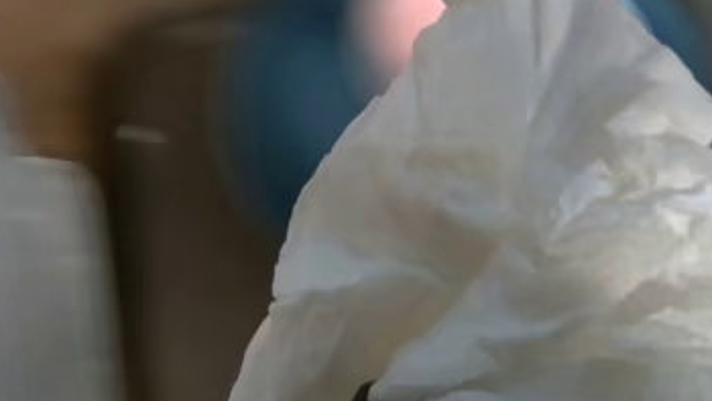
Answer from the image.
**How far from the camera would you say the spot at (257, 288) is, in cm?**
Approximately 29.6 cm.

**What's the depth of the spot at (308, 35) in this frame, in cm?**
30.0 cm.

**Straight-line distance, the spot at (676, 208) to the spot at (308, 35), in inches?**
9.0 in or so.

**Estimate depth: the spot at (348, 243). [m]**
Around 0.107 m.

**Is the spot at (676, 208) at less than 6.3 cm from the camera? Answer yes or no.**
no

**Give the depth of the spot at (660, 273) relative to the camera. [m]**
The depth is 0.094 m.

